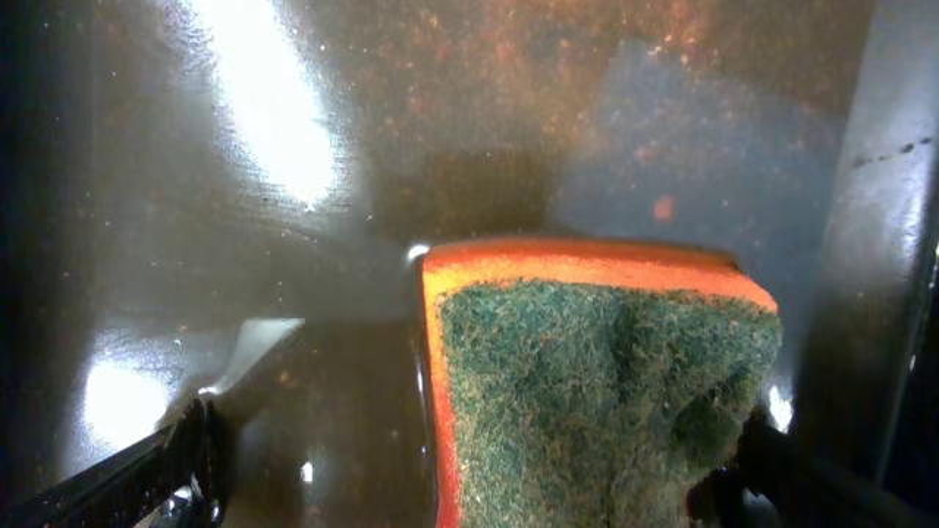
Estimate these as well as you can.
### You're looking through the wrist camera. How would you move to aim straight at the sponge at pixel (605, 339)?
A: right 0.9 inches, down 1.1 inches B: left 0.9 inches, up 1.1 inches C: right 0.9 inches, up 1.1 inches D: left 0.9 inches, down 1.1 inches
C

